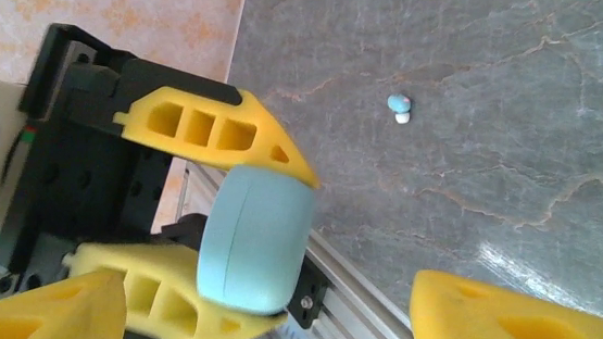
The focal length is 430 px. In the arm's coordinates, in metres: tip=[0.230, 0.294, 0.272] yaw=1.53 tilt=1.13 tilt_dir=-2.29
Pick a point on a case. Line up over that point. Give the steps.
Case: pixel (256, 237)
Where the gripper would land: right of the picture
Offset right in the picture ≈ -0.013 m
Offset up in the picture ≈ 0.010 m
Picture right, in the arm's axes = (cos(yaw), sin(yaw)) = (cos(1.53), sin(1.53)) = (0.041, 0.999)
Picture up, in the arm's axes = (-sin(yaw), cos(yaw)) = (-0.999, 0.041)
Move = offset right × picture right + offset up × picture up = -0.013 × (0.041, 0.999) + 0.010 × (-0.999, 0.041) = (-0.011, -0.013) m
New position = tip + move = (0.230, 0.294) + (-0.011, -0.013) = (0.219, 0.281) m
Length of the move = √((-0.011)² + (-0.013)²) = 0.017 m
Lined up before moving (within 0.02 m)? 0.017 < 0.02, so yes
